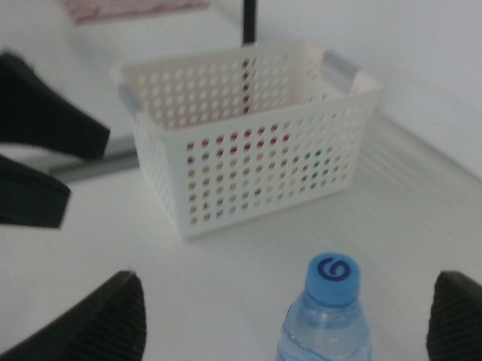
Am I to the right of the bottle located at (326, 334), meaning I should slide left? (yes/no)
no
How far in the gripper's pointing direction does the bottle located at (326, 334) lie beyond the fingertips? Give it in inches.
Around 5.6 inches forward.
